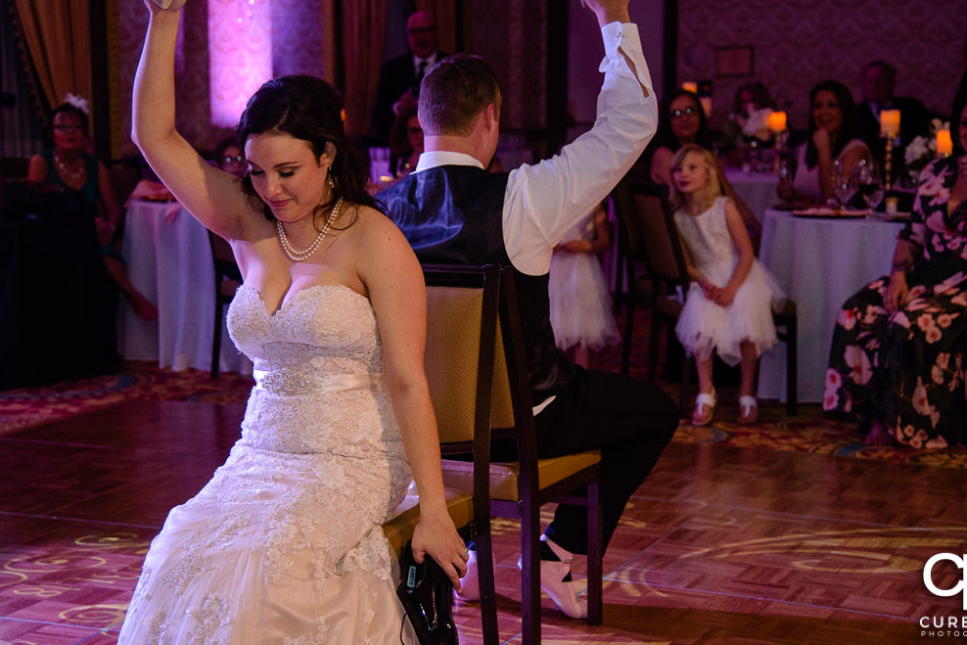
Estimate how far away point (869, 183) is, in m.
5.691
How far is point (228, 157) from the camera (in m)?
6.273
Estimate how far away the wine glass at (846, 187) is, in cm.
567.6
